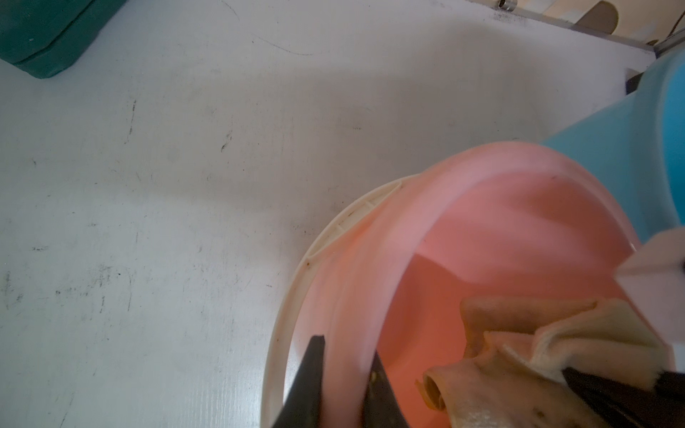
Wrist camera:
Operator: I'm trying to tell which is farther from the camera, the point at (x=542, y=98) or the point at (x=313, y=95).
a: the point at (x=542, y=98)
b: the point at (x=313, y=95)
Robot: a
Operator: How far is the point at (x=367, y=145) from me, looking through this camera?
a: 18 cm
b: 31 cm
Robot: b
Operator: Camera-to-point at (x=83, y=20) range?
a: 49 cm
b: 11 cm
c: 104 cm
d: 23 cm
Robot: d
Operator: Tell me the distance from the camera to the point at (x=236, y=389).
a: 9 cm
b: 39 cm
c: 24 cm
d: 15 cm
Robot: c
Operator: How far does the camera sit from the point at (x=272, y=248)?
a: 44 cm
b: 27 cm
Robot: b
Operator: Depth to the point at (x=140, y=17), please.
a: 27 cm
b: 17 cm
Robot: a
